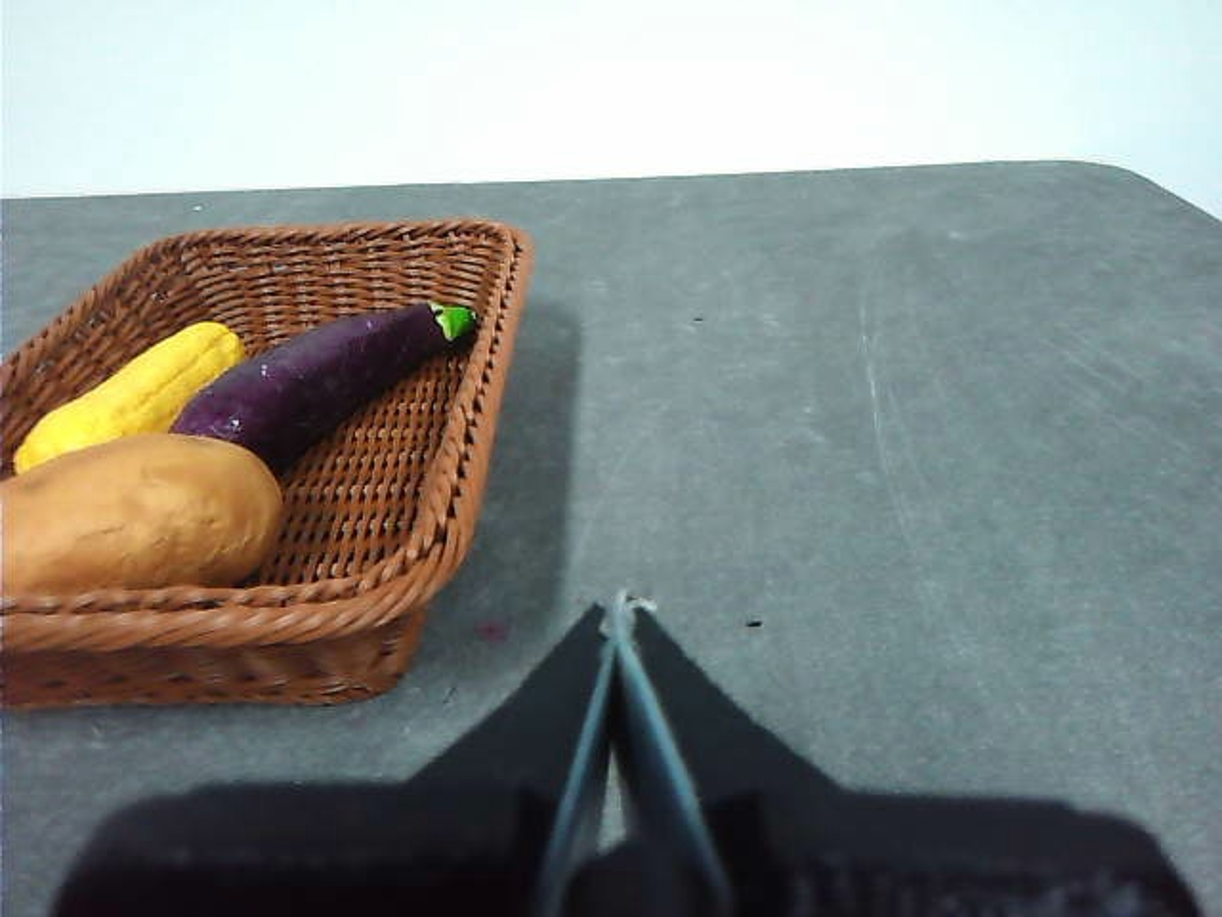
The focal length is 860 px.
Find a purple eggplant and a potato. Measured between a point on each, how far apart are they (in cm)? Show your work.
Purple eggplant: pixel (281, 400), depth ≈ 33.2 cm
Potato: pixel (146, 511), depth ≈ 25.1 cm
Difference across the image ≈ 3.8 cm
Depth difference = 33.2 - 25.1 = 8.1 cm
Total distance = sqrt(difference across the image^2 + depth difference^2) = sqrt(3.8^2 + 8.1^2) = 8.9 cm
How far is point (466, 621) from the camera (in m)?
0.297
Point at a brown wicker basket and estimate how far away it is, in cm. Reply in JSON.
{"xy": [384, 497], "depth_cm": 33.8}
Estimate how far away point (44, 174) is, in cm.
69.7
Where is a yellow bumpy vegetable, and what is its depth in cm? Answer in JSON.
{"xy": [142, 400], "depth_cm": 32.3}
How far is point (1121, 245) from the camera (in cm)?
56.6
